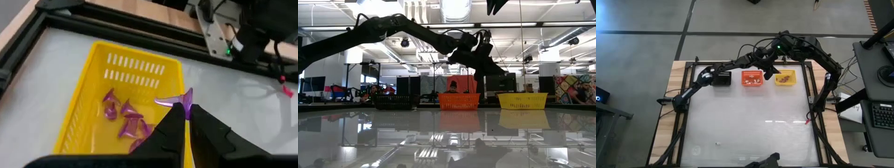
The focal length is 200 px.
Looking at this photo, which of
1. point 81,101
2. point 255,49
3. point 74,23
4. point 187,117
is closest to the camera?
point 187,117

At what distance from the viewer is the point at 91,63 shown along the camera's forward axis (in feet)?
0.74

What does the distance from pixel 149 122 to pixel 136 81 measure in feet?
0.20

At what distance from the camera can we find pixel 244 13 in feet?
1.10

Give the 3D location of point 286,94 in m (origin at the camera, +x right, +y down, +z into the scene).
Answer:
(0.282, 0.023, 0.383)

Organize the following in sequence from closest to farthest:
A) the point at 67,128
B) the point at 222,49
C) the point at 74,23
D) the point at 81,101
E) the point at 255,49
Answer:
the point at 67,128
the point at 81,101
the point at 74,23
the point at 255,49
the point at 222,49

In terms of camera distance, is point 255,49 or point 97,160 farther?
point 255,49

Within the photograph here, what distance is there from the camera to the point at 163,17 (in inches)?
17.58

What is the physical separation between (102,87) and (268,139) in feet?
0.85

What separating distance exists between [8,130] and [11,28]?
0.16m

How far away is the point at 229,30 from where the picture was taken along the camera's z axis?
487mm

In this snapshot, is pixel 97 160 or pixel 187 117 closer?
pixel 97 160

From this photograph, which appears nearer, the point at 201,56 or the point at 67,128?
the point at 67,128

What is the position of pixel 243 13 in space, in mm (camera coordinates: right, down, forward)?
(168, -124, 334)

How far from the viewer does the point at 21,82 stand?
251mm

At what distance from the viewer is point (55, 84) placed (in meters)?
0.26

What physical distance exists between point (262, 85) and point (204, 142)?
0.37 metres

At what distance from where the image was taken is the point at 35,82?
0.839 feet

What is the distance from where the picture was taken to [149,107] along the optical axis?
0.27 metres

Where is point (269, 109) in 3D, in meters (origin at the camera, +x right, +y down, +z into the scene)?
(0.215, 0.046, 0.338)

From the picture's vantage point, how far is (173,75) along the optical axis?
0.26m

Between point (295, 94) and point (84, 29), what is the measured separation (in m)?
0.43

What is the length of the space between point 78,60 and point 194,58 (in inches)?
7.95
